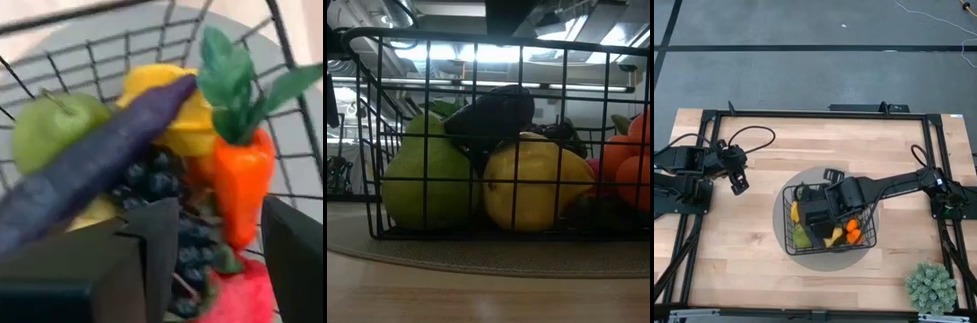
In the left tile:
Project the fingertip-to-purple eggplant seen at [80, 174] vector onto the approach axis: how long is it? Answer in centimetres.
8.4
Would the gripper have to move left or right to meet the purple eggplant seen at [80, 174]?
left
